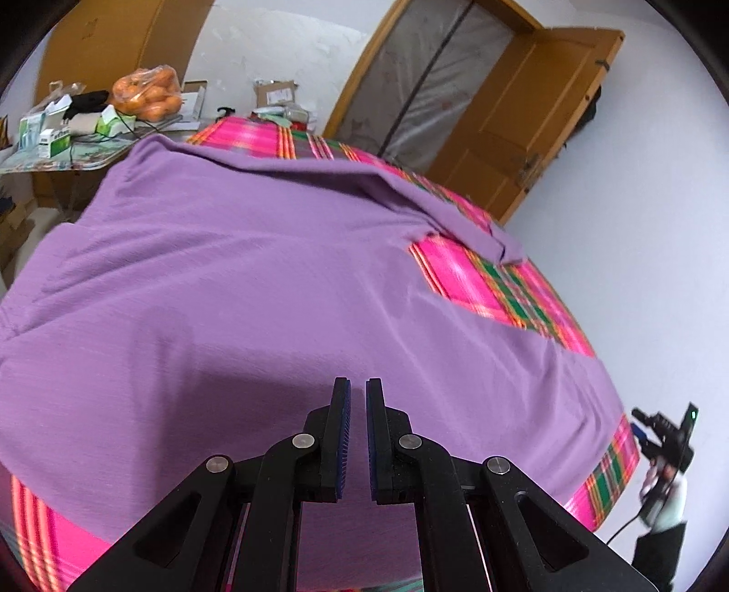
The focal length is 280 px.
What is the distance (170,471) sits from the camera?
8.0 cm

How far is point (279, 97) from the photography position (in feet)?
3.556

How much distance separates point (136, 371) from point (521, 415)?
0.854ft

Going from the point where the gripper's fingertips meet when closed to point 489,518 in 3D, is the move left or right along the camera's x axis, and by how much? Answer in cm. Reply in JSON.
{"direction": "right", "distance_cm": 3.3}

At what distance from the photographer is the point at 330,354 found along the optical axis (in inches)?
5.96

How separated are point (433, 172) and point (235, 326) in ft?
6.685

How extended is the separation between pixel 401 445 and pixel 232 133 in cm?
49.7

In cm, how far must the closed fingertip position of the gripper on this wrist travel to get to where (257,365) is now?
5.2

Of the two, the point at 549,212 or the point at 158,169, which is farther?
the point at 549,212

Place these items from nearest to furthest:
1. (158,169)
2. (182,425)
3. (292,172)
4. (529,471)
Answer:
(182,425)
(529,471)
(158,169)
(292,172)

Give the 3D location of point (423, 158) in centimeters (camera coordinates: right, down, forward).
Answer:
(45.1, -116.1, 184.5)

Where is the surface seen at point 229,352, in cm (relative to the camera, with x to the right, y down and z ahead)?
(-6.5, 1.9, 12.5)

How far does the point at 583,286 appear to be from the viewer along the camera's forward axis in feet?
2.952

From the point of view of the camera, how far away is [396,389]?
15.5 centimetres

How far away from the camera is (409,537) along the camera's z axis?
0.103 meters

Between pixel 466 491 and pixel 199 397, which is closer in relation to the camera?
pixel 466 491

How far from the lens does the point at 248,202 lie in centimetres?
21.6

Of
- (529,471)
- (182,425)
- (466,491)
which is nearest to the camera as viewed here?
(466,491)

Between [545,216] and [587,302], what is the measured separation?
49.0 centimetres

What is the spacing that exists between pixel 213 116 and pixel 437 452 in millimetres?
1821

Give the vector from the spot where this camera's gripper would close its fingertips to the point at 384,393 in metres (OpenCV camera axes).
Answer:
(0.012, 0.009, 0.019)

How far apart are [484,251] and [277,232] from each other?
0.332 m

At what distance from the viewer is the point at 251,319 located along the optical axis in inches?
5.63

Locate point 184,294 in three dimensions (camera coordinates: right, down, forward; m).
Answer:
(-0.098, -0.010, 0.132)

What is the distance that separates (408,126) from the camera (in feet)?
5.393

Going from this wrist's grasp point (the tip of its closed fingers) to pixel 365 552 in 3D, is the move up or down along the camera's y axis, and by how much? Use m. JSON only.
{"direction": "down", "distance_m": 0.072}

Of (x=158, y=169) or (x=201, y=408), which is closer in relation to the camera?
(x=201, y=408)
